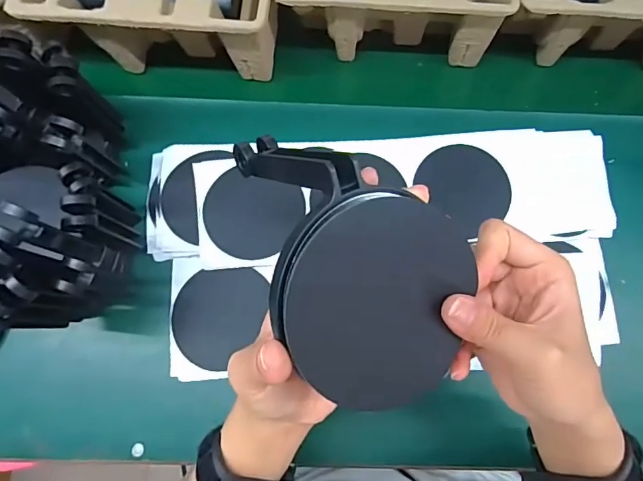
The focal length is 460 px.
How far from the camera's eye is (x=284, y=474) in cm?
32.3

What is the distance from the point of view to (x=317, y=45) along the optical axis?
52.2 centimetres

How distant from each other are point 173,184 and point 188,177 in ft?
0.051

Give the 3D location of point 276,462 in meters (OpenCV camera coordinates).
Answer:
(-0.026, 0.137, 0.306)

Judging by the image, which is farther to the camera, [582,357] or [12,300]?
[12,300]

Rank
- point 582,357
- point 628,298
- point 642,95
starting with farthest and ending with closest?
point 642,95 → point 628,298 → point 582,357

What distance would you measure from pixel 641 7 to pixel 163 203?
1.589 ft

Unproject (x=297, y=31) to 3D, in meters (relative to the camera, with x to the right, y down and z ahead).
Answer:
(-0.026, -0.242, 0.514)

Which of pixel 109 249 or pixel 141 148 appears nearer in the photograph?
pixel 109 249

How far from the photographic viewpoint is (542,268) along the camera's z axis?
0.765 ft

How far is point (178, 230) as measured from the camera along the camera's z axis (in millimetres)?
450

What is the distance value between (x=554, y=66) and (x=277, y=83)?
32.7 centimetres

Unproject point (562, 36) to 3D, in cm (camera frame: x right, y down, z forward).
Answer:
(24.7, -21.0, 43.2)

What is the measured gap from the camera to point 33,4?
413mm

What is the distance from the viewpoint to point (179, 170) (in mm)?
464

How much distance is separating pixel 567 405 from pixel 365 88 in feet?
1.384

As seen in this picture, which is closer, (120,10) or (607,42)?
(120,10)

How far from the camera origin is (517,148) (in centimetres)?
46.0

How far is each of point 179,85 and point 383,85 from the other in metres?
0.238

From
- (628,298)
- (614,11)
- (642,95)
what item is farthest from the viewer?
(642,95)

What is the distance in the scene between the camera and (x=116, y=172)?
0.481 m

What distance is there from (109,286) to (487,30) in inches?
17.09

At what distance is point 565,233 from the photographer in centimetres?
42.6
